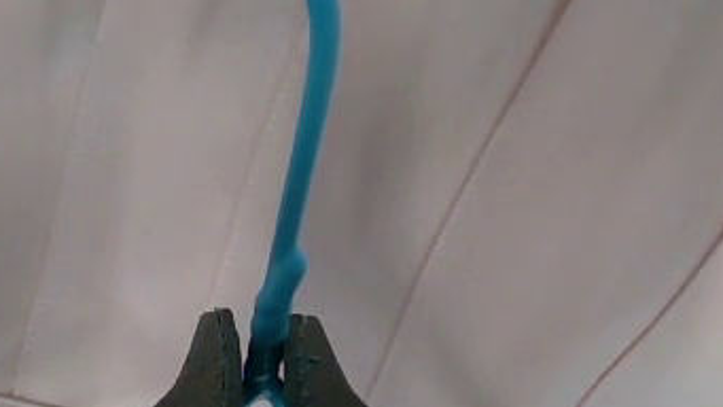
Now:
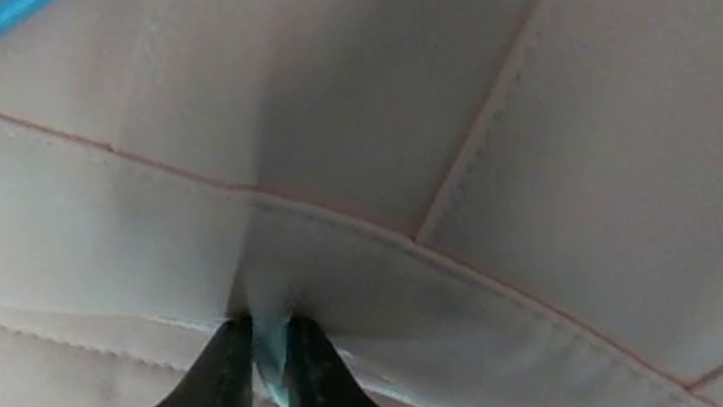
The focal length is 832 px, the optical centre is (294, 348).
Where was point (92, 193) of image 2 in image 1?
out of view
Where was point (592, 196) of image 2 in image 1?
out of view
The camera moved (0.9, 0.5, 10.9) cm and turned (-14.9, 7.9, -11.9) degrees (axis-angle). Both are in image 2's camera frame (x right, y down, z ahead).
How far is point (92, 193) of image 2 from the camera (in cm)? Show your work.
Match in image 1: out of view, so can't triangulate
Estimated depth ~ 14.7 cm
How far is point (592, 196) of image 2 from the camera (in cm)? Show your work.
Match in image 1: out of view, so can't triangulate
Estimated depth ~ 14.1 cm
